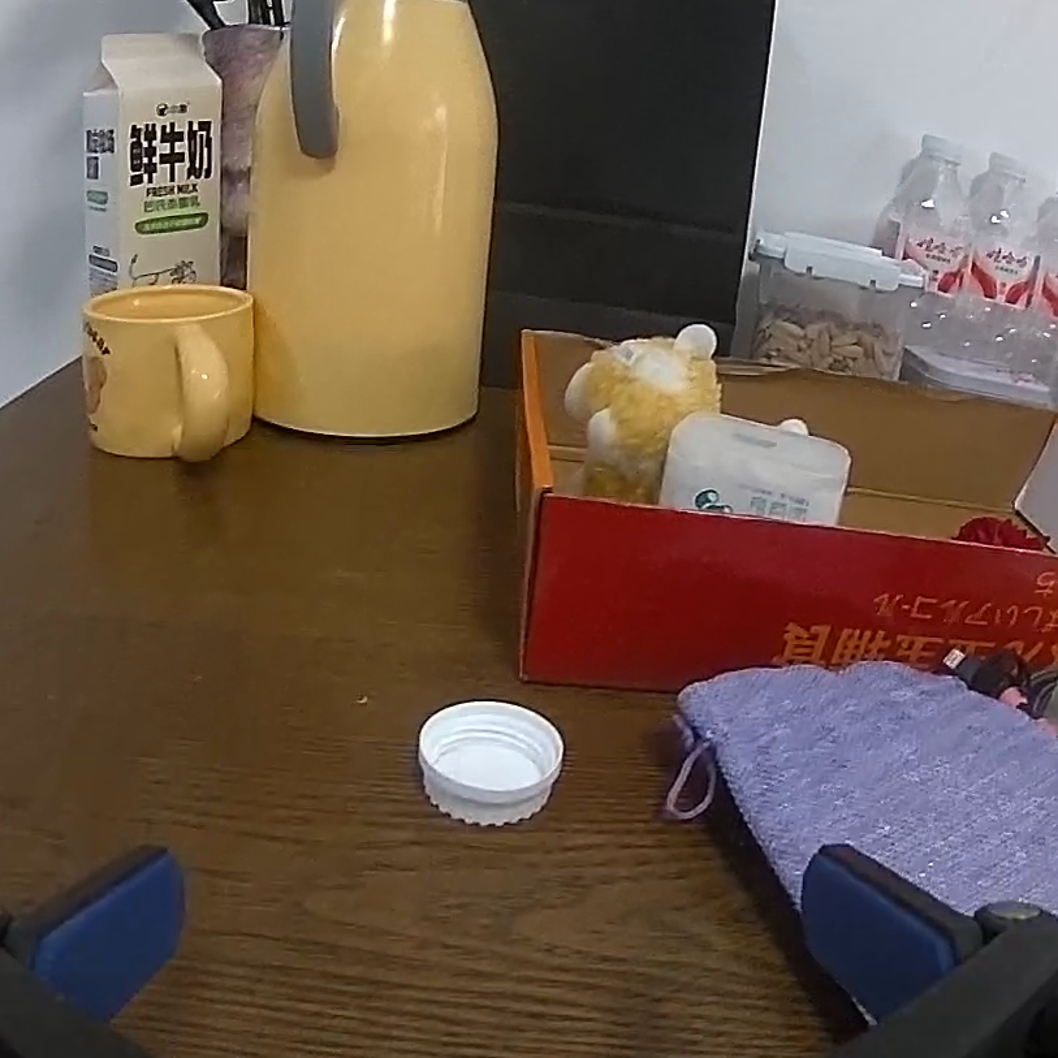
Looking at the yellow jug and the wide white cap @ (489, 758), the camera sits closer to the wide white cap.
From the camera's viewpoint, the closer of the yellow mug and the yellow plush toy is the yellow plush toy.
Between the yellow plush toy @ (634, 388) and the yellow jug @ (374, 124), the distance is 22.3 centimetres.
